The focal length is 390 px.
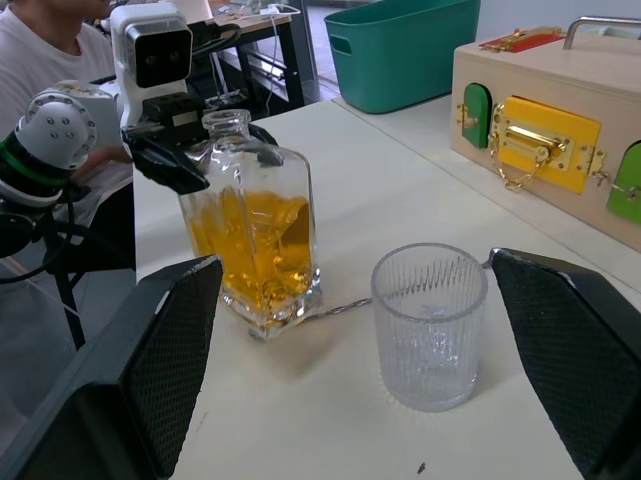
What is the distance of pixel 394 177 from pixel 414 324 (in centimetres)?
32.1

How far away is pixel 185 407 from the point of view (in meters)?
0.076

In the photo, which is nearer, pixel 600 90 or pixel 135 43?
pixel 135 43

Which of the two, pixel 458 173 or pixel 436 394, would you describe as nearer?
pixel 436 394

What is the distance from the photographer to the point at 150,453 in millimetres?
64

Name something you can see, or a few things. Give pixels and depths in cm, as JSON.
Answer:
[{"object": "long spoon", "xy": [341, 309], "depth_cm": 34.3}]

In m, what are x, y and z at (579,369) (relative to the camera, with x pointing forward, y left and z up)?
(0.068, -0.046, -0.024)

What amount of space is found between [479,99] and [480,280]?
30.8 cm

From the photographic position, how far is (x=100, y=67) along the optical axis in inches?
38.08

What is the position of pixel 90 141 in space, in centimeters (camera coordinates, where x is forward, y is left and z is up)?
(33.3, 19.7, 8.1)

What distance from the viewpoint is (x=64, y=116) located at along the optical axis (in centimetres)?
31.8

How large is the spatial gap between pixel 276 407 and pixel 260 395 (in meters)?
0.016

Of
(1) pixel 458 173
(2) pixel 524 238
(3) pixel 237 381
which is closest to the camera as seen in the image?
(3) pixel 237 381

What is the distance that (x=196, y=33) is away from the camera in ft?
1.018

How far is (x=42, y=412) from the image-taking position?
0.051 meters

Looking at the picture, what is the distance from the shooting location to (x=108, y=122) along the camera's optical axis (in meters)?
0.326

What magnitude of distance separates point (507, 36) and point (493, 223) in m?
0.237

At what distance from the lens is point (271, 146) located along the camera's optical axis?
24.6cm
